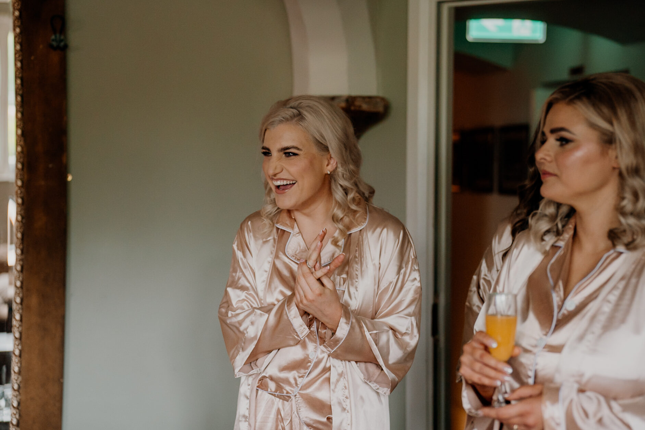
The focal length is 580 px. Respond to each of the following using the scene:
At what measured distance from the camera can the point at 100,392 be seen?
2.67 meters

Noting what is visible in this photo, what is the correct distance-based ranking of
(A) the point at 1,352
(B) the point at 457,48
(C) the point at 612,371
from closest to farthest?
(C) the point at 612,371 < (A) the point at 1,352 < (B) the point at 457,48

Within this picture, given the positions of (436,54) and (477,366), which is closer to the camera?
(477,366)

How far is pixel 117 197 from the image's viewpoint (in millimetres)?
2696

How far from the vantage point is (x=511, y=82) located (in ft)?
13.7

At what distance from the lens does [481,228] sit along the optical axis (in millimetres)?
4161

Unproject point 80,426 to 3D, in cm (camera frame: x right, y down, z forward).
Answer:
(-112, 98, 266)

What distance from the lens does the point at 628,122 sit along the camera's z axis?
1407 mm

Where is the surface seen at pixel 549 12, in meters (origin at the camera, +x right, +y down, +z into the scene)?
(1.13, -1.01, 2.88)

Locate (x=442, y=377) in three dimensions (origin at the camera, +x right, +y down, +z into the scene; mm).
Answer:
(541, 734, 2598)

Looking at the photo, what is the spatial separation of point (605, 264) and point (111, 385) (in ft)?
7.26

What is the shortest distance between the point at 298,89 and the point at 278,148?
997mm

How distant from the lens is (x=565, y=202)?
148 cm

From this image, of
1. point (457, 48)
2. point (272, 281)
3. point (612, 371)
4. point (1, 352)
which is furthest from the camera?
point (457, 48)

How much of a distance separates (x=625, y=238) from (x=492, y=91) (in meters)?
3.07

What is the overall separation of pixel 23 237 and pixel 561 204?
2194 mm

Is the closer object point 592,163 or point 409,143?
point 592,163

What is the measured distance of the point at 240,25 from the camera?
280cm

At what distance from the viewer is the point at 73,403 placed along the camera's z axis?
104 inches

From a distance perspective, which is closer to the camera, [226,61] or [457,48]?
[226,61]

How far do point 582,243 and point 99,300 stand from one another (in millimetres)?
2107

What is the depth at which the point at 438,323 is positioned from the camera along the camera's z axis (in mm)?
2587

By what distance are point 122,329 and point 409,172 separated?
4.99 feet
